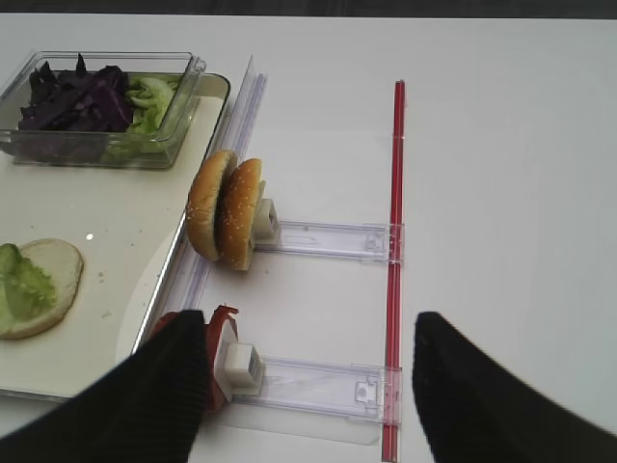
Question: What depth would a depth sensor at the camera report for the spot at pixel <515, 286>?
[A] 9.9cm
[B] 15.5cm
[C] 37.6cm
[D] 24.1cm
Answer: C

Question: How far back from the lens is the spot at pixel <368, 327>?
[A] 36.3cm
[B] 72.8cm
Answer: A

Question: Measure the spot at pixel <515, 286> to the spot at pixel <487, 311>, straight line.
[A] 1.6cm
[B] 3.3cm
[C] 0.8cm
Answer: B

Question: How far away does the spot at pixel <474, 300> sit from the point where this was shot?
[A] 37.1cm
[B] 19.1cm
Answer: A

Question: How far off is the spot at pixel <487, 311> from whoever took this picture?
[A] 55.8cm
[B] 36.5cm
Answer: B

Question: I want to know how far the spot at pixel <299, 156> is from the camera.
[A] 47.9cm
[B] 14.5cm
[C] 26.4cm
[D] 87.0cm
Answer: A

